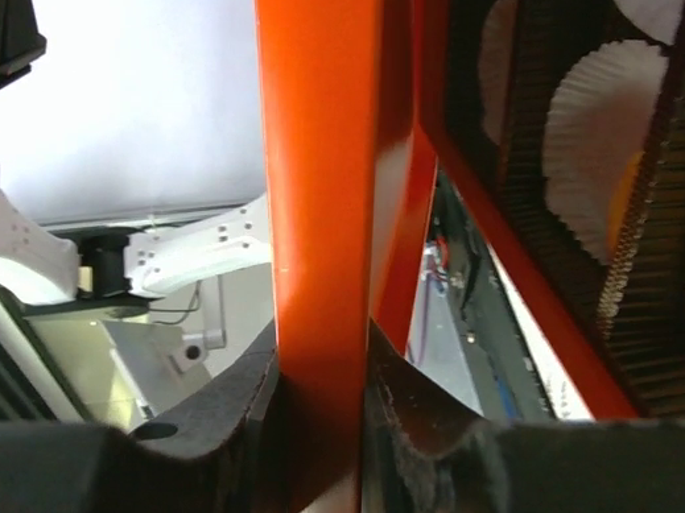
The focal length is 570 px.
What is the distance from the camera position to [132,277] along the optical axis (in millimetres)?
588

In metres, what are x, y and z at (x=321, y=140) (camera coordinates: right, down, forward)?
(-0.003, -0.016, 0.081)

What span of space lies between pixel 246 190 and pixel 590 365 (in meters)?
0.753

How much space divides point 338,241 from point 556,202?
0.201 metres

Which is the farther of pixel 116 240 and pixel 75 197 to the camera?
pixel 75 197

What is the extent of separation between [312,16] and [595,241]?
0.201 meters

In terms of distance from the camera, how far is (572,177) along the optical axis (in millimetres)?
257

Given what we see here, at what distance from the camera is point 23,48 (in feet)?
0.883

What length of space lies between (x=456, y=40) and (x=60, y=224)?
0.755 metres

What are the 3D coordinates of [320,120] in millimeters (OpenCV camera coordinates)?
(-3, -19, 79)

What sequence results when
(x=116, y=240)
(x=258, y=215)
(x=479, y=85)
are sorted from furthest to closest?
(x=116, y=240) > (x=258, y=215) > (x=479, y=85)

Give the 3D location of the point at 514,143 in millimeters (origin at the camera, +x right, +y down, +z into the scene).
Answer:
(83, -55, 277)

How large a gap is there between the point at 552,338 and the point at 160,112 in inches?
27.24

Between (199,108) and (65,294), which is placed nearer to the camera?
(65,294)

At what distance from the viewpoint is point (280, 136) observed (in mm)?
81

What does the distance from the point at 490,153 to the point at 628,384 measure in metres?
0.176

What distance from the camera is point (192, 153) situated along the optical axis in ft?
2.728

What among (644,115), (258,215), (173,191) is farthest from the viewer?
(173,191)

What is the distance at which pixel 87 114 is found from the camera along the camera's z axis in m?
0.758

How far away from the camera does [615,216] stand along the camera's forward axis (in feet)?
0.763

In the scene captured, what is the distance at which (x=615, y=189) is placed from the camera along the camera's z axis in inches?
9.28

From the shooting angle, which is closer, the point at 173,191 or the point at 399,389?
the point at 399,389

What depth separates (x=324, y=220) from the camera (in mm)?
87
